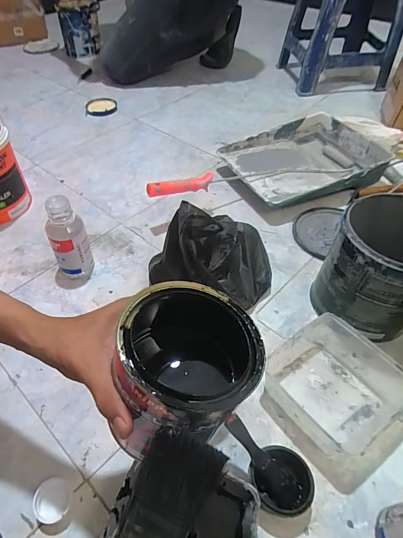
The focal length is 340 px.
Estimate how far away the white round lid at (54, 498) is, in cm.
45.3
